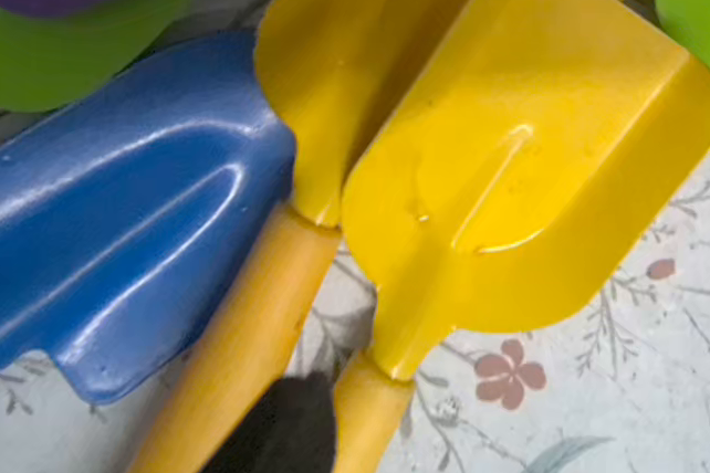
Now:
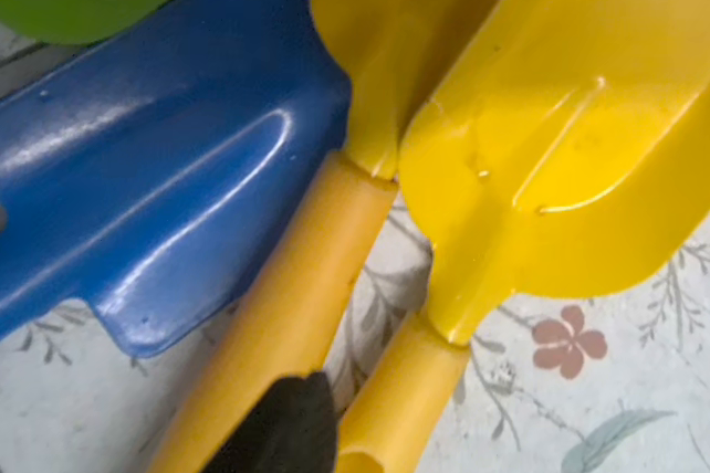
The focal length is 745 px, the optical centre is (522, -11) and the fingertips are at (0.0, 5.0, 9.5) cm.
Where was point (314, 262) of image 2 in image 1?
[264, 307]
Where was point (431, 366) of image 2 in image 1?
[376, 402]
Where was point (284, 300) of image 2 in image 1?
[236, 343]
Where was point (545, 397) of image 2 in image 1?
[488, 428]
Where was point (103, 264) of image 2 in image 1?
[63, 316]
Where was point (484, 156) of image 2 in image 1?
[424, 201]
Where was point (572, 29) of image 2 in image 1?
[500, 82]
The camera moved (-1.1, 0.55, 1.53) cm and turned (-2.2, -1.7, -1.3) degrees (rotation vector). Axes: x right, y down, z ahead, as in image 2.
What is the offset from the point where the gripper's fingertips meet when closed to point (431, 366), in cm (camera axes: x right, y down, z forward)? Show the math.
In image 1: (376, 402)
Lens distortion: small
Without the rotation = (376, 402) rotated by (2.2, 1.7, 1.3) degrees = (393, 360)
Parallax in x = 393 − 431 = -38 px
Pixels from centre = 393 − 522 = -129 px
Depth = (focal length × move right − pixels from centre × move ahead) / parallax = (745 × (-1.1) − (-129) × 1.53) / (-38) = (-819.5 − (-197.37)) / (-38) = -622.13 / (-38) = 16.4 cm
Right of the camera ≈ -2.0 cm
Down from the camera ≈ 7.8 cm
From the fingertips = (right, down, depth) − fingertips = (-2.0, 7.8, 16.4) − (0.0, 5.0, 9.5) = (-2.0, 2.8, 6.9) cm
Would the fingertips close on that exact spot? no
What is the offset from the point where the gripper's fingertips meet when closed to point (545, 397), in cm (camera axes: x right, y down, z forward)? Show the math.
In image 1: (488, 428)
Lens distortion: small
Without the rotation = (488, 428) rotated by (2.2, 1.7, 1.3) degrees = (501, 389)
Parallax in x = 501 − 545 = -44 px
Pixels from centre = 501 − 522 = -21 px
Depth = (focal length × move right − pixels from centre × move ahead) / parallax = (745 × (-1.1) − (-21) × 1.53) / (-44) = (-819.5 − (-32.13)) / (-44) = -787.37 / (-44) = 17.9 cm
Right of the camera ≈ 0.5 cm
Down from the camera ≈ 9.2 cm
From the fingertips = (right, down, depth) − fingertips = (0.5, 9.2, 17.9) − (0.0, 5.0, 9.5) = (0.5, 4.2, 8.4) cm
Would the fingertips close on that exact spot? no
